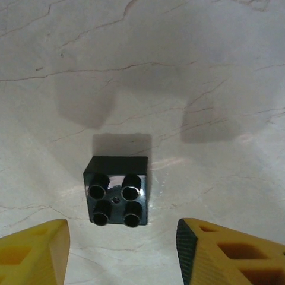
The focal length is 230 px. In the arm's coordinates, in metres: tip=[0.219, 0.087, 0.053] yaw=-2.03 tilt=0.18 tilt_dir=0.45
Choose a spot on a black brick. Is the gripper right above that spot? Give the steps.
Black brick: at (117, 190)
Where the gripper would land: (129, 200)
Gap right in the image ≈ -0.006 m
Gap up in the image ≈ 0.003 m
Image right, in the arm's axes = (cos(yaw), sin(yaw)) = (cos(-2.03), sin(-2.03)) = (-0.443, -0.896)
Image up, in the arm's axes = (-sin(yaw), cos(yaw)) = (0.896, -0.443)
Move = gap right · image right + gap up · image up = -0.006 · (-0.443, -0.896) + 0.003 · (0.896, -0.443) = (0.005, 0.004) m
Target = tip + move = (0.219, 0.087) + (0.005, 0.004) = (0.224, 0.091) m
Length of the move = √(0.005² + 0.004²) = 0.006 m
Lined up (within 0.02 m)? 0.006 < 0.02, so yes
